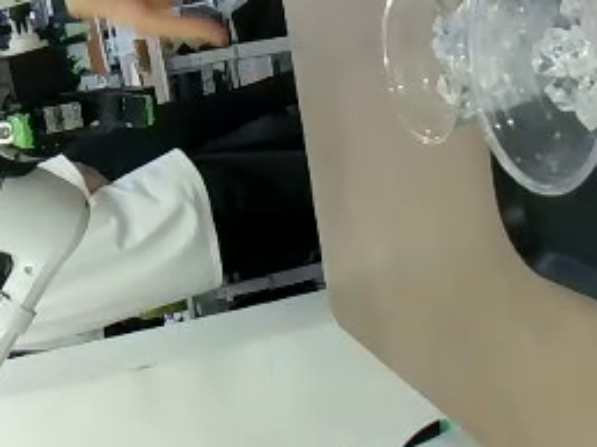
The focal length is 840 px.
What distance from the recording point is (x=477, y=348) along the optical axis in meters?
0.840

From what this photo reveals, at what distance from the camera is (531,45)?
32.2 cm

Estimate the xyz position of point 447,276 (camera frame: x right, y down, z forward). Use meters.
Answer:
(0.158, 0.055, 0.881)

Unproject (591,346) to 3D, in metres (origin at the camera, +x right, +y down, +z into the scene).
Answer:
(0.225, 0.091, 0.617)

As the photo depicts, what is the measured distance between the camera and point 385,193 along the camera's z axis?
1015mm

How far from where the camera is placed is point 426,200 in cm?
88.5

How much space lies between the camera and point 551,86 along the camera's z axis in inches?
12.73

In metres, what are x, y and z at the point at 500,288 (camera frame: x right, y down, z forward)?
(0.186, 0.058, 0.759)

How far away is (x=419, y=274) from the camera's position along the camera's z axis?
0.955 metres

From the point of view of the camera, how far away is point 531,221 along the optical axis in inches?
26.42

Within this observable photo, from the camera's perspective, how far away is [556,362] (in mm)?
676

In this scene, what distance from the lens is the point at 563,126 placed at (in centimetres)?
31.9

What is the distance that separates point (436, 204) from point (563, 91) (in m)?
0.547
